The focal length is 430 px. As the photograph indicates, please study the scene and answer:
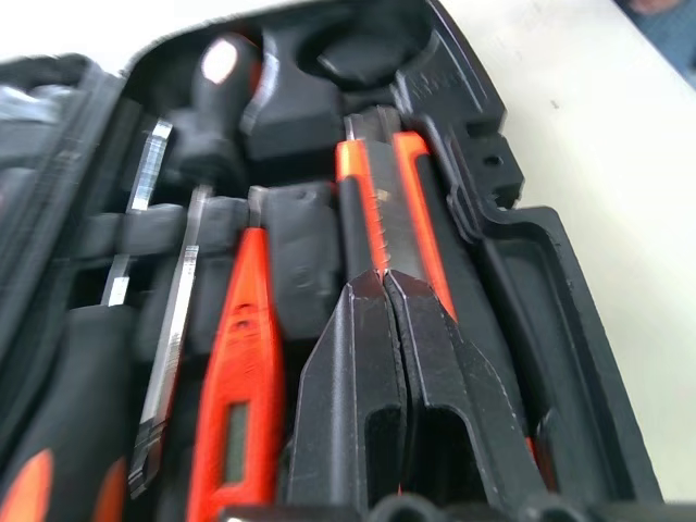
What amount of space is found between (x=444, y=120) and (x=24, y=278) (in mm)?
131

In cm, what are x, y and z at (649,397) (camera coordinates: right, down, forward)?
(7.5, 3.3, 10.5)

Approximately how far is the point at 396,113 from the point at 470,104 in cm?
2.6

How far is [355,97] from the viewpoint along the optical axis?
0.161 meters

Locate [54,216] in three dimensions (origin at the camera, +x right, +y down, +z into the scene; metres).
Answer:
(-0.090, -0.014, 0.131)

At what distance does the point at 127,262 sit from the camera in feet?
0.410

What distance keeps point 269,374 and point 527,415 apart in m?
0.057

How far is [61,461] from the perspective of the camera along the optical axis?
0.090m

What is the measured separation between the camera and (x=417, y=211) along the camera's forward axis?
0.121 m

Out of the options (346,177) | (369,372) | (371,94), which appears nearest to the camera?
(369,372)

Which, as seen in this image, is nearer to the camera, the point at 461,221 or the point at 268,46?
the point at 461,221

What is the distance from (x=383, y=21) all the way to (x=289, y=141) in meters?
0.083

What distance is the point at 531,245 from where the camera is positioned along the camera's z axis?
0.338 ft

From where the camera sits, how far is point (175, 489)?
94 millimetres

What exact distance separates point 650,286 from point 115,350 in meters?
0.146

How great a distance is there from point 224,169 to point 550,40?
0.161m

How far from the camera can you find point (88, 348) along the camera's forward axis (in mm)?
107

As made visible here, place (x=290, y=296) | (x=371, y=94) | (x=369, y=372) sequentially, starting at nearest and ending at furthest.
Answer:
(x=369, y=372), (x=290, y=296), (x=371, y=94)

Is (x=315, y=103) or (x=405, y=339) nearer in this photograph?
(x=405, y=339)

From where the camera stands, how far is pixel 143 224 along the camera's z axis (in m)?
0.129

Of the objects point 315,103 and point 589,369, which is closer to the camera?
point 589,369

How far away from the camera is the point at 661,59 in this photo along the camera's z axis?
0.176m

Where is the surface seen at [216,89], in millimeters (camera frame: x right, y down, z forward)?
(-49, -66, 162)
